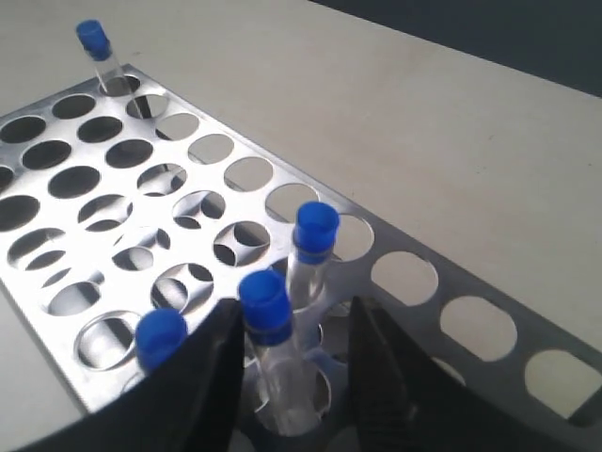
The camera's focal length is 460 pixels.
- Quick one: lateral offset from the jaws to the rack at (436, 297), in millimetres? Leave out the unit. Positive means left.
= -44
- distance left right from fingers to the others at (160, 339), in millimetres? Leave out the unit. Positive means left.
= 30
- distance camera the rack at (436, 297)
(Unit: millimetres) Leave out the unit.
= 146
